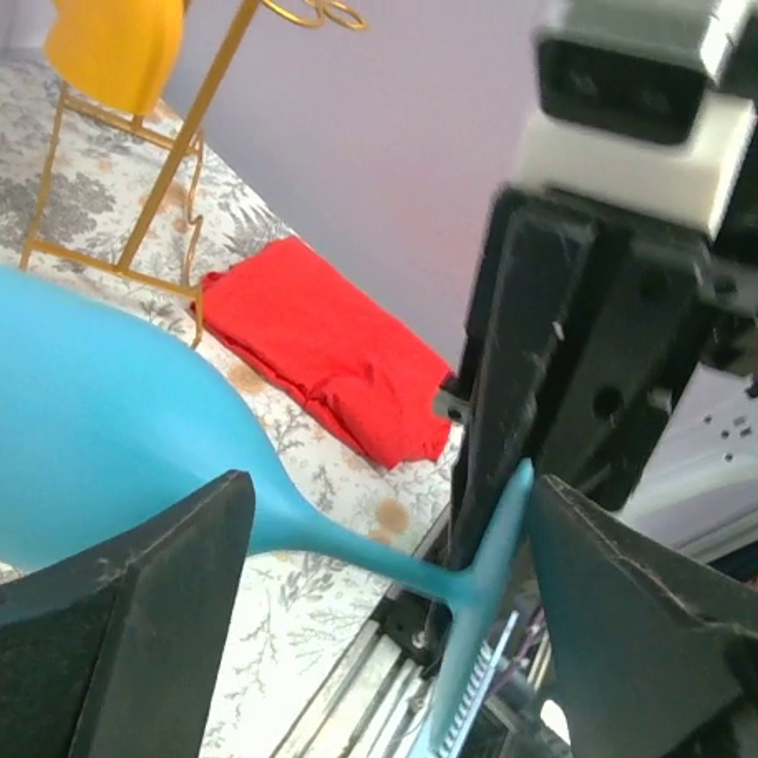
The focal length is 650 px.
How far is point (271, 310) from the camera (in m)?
0.690
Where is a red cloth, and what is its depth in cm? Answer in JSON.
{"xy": [307, 330], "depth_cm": 70.4}
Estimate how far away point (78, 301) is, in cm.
17.9
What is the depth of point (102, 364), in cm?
16.0
